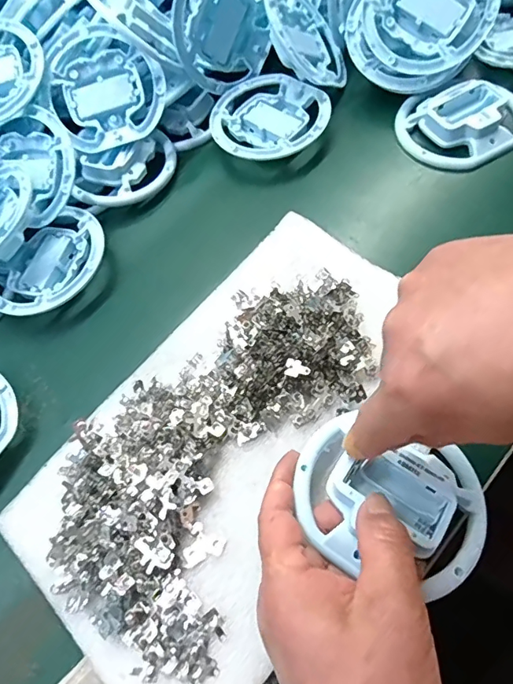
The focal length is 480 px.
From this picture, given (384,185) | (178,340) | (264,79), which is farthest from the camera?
(264,79)

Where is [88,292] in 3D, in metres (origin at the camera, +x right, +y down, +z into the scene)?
(-0.137, -0.040, 0.395)

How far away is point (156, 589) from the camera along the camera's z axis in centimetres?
26.8

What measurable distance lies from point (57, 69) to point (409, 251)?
33.6cm

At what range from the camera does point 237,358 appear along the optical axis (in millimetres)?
328

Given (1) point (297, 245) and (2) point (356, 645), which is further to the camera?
(1) point (297, 245)

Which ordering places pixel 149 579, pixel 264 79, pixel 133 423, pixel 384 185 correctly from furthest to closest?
pixel 264 79 > pixel 384 185 > pixel 133 423 > pixel 149 579

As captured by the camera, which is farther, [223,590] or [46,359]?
[46,359]

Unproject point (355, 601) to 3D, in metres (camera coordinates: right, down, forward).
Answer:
(0.042, 0.110, 0.205)

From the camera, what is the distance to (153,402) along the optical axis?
1.039 ft

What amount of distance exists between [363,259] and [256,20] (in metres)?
0.26

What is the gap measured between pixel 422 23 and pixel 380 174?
0.14m

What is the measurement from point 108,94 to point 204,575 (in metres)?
0.39

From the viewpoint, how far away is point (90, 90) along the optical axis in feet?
1.38

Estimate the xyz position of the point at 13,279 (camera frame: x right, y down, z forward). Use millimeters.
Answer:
(-201, -52, 399)

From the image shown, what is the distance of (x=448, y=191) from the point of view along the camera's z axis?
0.40 m

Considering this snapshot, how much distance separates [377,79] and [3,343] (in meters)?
0.39

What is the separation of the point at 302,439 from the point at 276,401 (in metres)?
0.03

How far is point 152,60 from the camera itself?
40.8 centimetres

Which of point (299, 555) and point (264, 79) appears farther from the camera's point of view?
point (264, 79)

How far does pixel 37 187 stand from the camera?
411 mm

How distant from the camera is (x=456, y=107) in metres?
0.41

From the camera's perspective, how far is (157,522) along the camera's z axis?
0.28m
